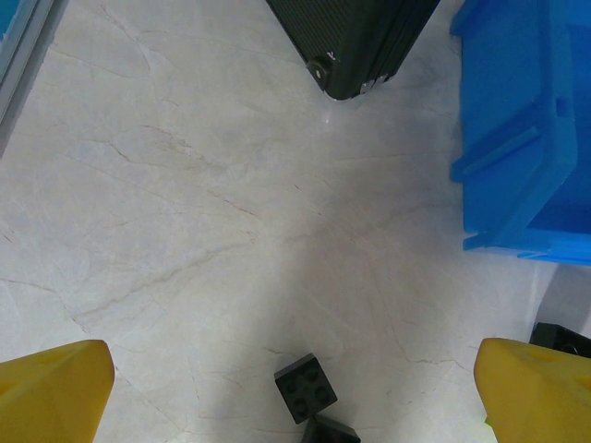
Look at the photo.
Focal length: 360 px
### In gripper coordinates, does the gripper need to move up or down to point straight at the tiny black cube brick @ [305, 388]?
Down.

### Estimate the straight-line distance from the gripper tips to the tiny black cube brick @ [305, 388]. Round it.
6 inches.

